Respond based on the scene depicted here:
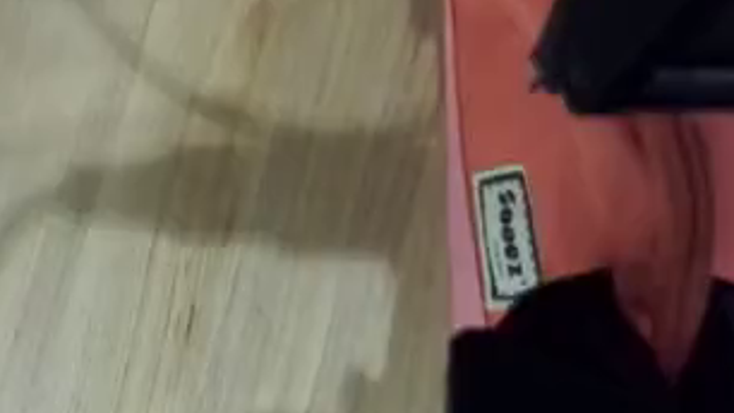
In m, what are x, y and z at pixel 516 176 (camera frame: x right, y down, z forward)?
(0.037, -0.007, 0.210)

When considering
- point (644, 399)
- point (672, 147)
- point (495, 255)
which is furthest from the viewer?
point (495, 255)

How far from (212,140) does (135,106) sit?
25mm

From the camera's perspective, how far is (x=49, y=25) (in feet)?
0.89

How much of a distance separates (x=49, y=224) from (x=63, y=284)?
18 mm

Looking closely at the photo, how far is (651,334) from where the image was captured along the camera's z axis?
6.64 inches

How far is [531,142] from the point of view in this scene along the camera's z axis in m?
0.20

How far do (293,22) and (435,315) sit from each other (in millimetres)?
98

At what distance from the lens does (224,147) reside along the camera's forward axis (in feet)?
0.87

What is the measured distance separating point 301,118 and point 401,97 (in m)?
0.03

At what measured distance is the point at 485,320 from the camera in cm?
23.4

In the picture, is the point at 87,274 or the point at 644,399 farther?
the point at 87,274

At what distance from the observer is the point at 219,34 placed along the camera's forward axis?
0.27 meters

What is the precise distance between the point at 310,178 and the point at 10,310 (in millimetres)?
96

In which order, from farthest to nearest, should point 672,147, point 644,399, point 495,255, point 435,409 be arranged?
point 435,409 → point 495,255 → point 672,147 → point 644,399

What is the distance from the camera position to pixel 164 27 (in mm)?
269

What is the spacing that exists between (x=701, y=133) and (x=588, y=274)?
0.121 feet

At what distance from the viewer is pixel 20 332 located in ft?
0.87

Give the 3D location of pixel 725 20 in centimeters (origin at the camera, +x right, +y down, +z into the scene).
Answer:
(4.9, -2.5, 11.6)

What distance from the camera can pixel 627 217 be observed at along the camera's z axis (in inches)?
7.03

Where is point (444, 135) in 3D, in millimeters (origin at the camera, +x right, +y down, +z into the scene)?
(24, -21, 264)

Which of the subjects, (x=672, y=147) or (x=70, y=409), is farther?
(x=70, y=409)
